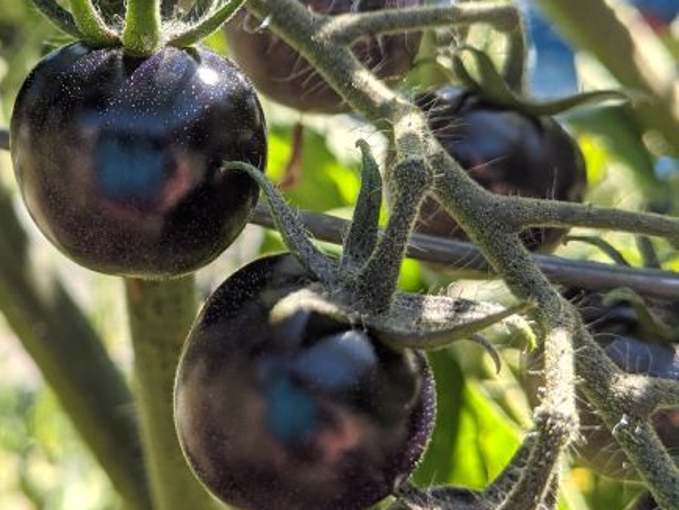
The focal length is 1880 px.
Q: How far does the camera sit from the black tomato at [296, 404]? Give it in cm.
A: 22.4
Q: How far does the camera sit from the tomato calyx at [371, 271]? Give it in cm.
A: 22.6
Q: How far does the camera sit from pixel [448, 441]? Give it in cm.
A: 33.0
